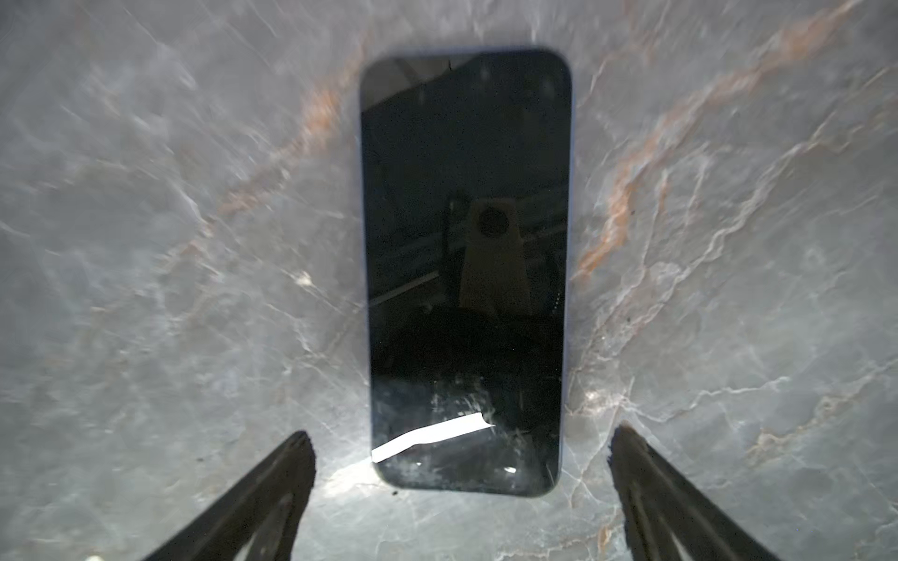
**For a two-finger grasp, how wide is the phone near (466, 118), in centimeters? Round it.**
7 centimeters

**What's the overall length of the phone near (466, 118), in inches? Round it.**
6 inches

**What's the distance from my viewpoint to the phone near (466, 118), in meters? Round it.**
0.11 meters

